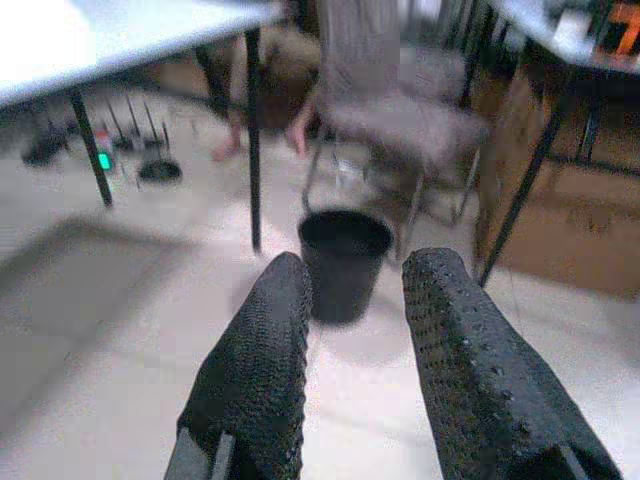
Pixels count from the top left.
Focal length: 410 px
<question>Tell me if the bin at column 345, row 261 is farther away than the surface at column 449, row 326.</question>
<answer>Yes</answer>
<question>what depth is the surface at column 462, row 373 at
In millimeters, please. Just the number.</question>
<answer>61</answer>
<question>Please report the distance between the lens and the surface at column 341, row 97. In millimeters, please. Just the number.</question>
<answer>1208</answer>
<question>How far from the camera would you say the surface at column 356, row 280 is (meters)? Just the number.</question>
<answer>0.937</answer>
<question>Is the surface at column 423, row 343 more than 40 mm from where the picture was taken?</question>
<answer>Yes</answer>
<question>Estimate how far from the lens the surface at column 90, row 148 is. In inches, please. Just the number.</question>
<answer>48.5</answer>
